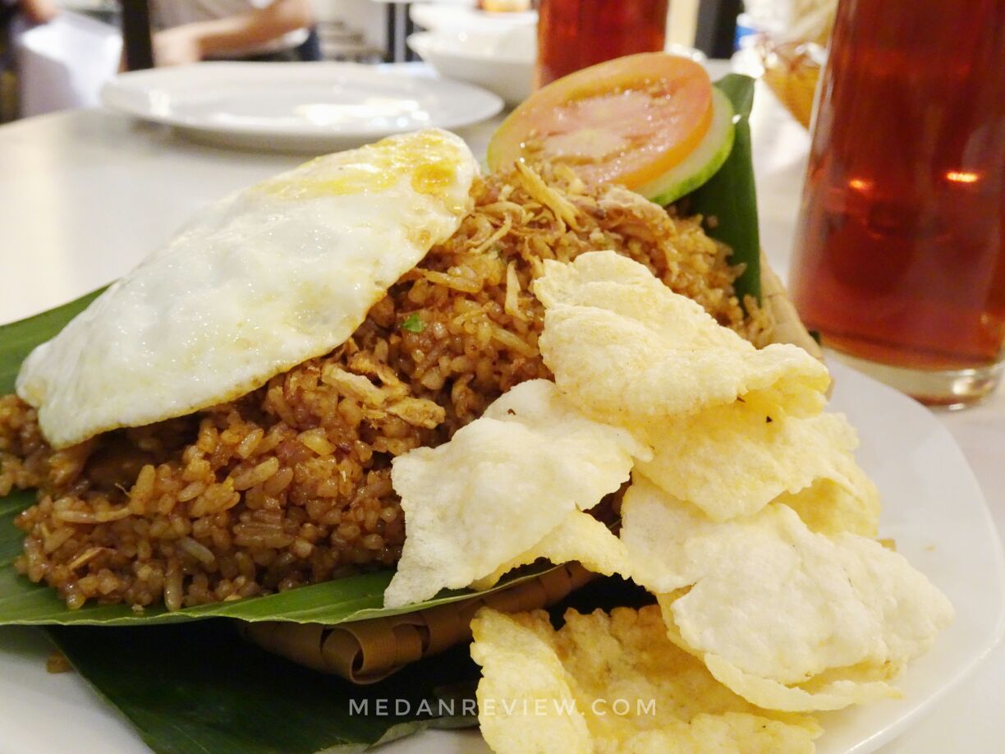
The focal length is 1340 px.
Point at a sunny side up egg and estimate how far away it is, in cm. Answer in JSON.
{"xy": [250, 286], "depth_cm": 31.9}
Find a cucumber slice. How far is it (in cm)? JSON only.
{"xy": [696, 158], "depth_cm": 40.5}
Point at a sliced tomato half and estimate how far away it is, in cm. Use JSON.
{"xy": [611, 121], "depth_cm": 41.7}
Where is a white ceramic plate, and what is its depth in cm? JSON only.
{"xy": [295, 102], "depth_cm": 69.3}
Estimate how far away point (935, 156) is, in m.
0.400
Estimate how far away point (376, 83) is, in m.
0.729
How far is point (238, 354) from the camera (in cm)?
31.0
